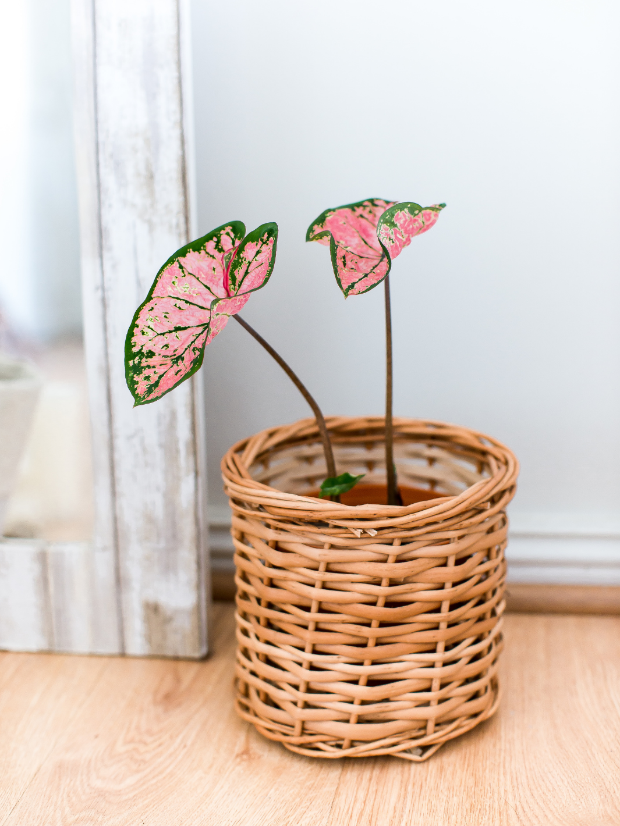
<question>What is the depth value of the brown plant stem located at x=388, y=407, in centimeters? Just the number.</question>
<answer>69.5</answer>
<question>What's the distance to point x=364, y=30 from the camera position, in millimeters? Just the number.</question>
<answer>831</answer>
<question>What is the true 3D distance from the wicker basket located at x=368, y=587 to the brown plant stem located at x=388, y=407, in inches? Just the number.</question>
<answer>4.8</answer>
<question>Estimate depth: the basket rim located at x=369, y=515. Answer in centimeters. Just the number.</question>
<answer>63.5</answer>
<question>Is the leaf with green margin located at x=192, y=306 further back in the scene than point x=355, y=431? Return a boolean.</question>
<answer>False</answer>
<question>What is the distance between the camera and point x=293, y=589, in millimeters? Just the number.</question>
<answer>670</answer>
